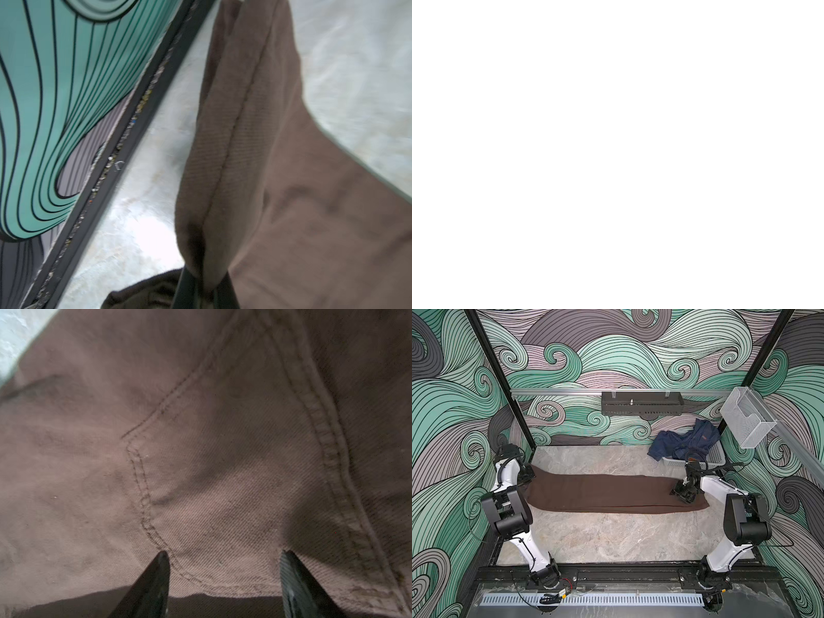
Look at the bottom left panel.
**Question:** What planar move lines the claw up with the pocket at 224,473, no forward motion?
**Answer:** 0.2 cm right, 3.0 cm up

**Question:** Say the depth of the pocket at 224,473.
**Answer:** roughly 10.3 cm

